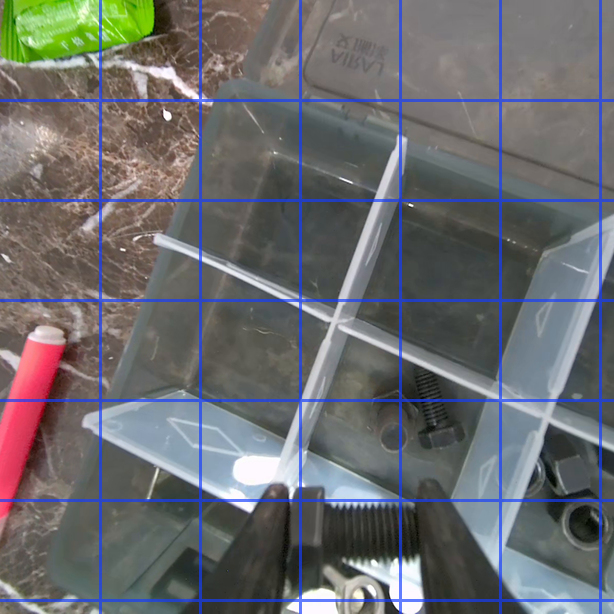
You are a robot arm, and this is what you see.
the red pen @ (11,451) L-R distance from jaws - 18 cm to the left
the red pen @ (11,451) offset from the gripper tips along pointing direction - 7 cm
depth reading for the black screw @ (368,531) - 9 cm
